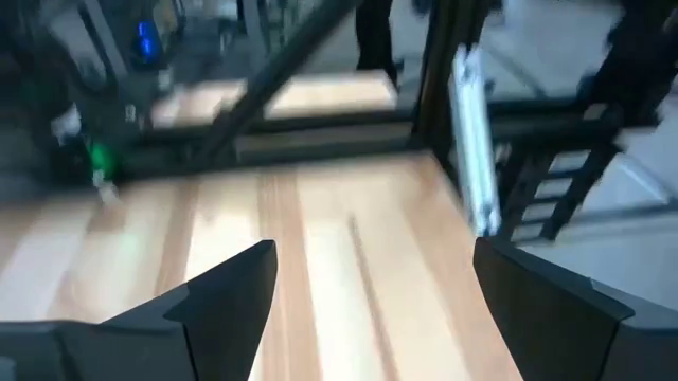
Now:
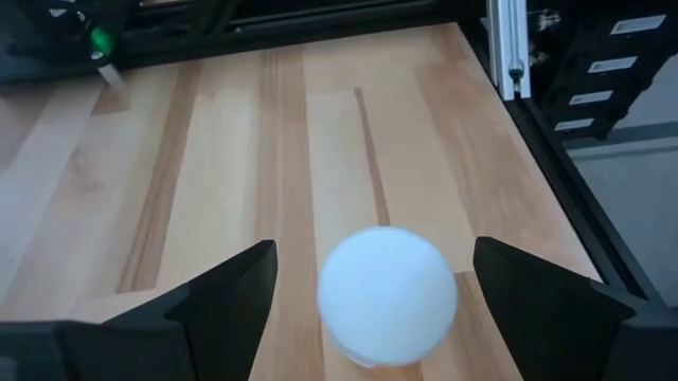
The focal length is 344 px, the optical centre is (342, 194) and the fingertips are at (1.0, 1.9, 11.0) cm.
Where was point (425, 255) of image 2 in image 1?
out of view
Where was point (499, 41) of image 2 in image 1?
[469, 182]
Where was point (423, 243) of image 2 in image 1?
out of view
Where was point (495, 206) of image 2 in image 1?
[483, 341]
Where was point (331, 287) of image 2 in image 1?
out of view
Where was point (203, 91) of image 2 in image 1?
[203, 213]
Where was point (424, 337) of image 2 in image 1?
out of view
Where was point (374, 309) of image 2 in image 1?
out of view
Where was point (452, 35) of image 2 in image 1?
[428, 162]
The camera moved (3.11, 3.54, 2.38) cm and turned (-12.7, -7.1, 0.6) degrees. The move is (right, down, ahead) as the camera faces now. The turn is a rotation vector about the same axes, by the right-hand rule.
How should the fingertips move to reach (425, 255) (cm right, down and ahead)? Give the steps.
Same point in image 1: out of view, so can't triangulate
Depth ~ 11.2 cm
Right of the camera = (x - centre x) * depth / focal length = (425 - 342) * 11.2 / 344 = 2.7 cm
Down from the camera = (y - centre y) * depth / focal length = (255 - 194) * 11.2 / 344 = 2.0 cm
From the fingertips = (right, down, depth) - fingertips = (2.7, 2.0, 11.2) - (1.0, 1.9, 11.0) = (1.7, 0.1, 0.2) cm
Is that point where the fingertips would close? yes
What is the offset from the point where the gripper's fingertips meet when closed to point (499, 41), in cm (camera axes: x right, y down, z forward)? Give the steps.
Same point in image 1: (469, 182)
Lens distortion: small
Corrected for the turn = (469, 182) rotated by (12.7, 7.1, -0.6) degrees = (525, 99)
Disparity in y = 99 - 41 = 58 px
Pixels from centre = 99 - 194 = -95 px
Depth = (focal length * move down - pixels from centre * move ahead) / disparity = (344 * 3.54 - (-95) * 2.38) / 58 = (1217.76 - (-226.1)) / 58 = 1443.86 / 58 = 24.9 cm
Right of the camera ~ 11.6 cm
Down from the camera ~ -11.2 cm
From the fingertips = (right, down, depth) - fingertips = (11.6, -11.2, 24.9) - (1.0, 1.9, 11.0) = (10.6, -13.1, 13.9) cm
Is that point where the fingertips would close? no
